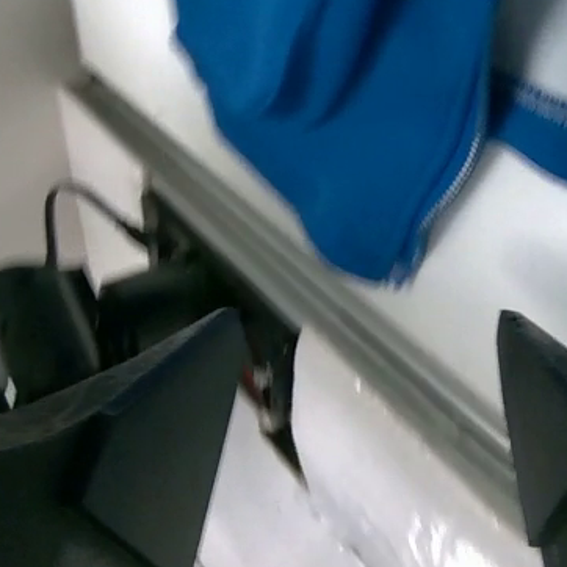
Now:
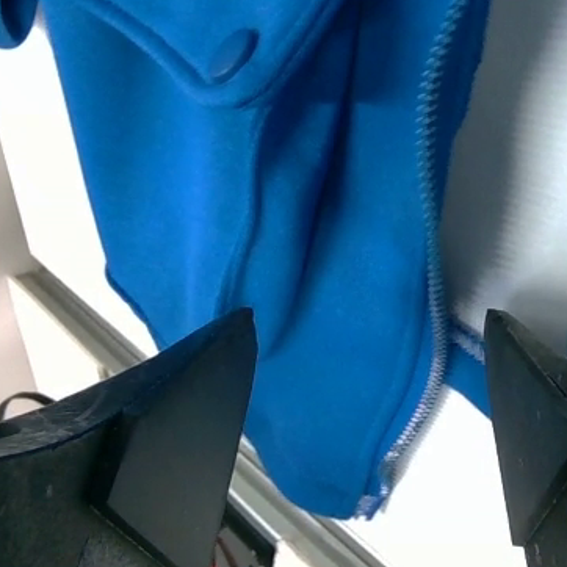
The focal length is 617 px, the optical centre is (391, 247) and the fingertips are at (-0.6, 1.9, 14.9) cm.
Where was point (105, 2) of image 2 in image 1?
out of view
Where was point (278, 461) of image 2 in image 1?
[318, 229]
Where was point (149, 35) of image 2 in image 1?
out of view
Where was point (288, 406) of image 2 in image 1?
[335, 173]
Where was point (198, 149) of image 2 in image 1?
out of view
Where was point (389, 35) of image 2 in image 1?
out of view
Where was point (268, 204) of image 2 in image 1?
out of view
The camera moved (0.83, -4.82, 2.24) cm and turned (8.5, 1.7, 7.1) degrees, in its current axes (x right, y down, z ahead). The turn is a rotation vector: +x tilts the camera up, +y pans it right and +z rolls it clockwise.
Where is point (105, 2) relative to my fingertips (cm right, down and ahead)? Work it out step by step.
In image 1: out of view, so can't triangulate
Depth by eye ≈ 18.7 cm
Right of the camera ≈ -8.8 cm
Down from the camera ≈ -7.5 cm
From the fingertips = (right, down, depth) - fingertips = (-8.8, -7.5, 18.7) - (-0.6, 1.9, 14.9) = (-8.2, -9.4, 3.8) cm
Between the fingers? no
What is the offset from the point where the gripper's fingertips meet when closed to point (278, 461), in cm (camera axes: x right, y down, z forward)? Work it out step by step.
In image 1: (318, 229)
Lens distortion: small
With the camera's turn undone = (318, 229) rotated by (-8.5, -1.7, -7.1) degrees = (303, 331)
Disparity in y = 331 - 461 = -130 px
Pixels from centre = 331 - 247 = 84 px
Depth = (focal length × move down - pixels from centre × move ahead) / disparity = (617 × (-4.82) - 84 × 2.24) / (-130) = (-2973.94 - 188.16) / (-130) = -3162.1 / (-130) = 24.3 cm
Right of the camera = (x - centre x) × depth / focal length = (278 - 391) × 24.3 / 617 = -4.5 cm
Down from the camera = (y - centre y) × depth / focal length = (461 - 247) × 24.3 / 617 = 8.4 cm
From the fingertips = (right, down, depth) - fingertips = (-4.5, 8.4, 24.3) - (-0.6, 1.9, 14.9) = (-3.9, 6.5, 9.4) cm
Between the fingers? no
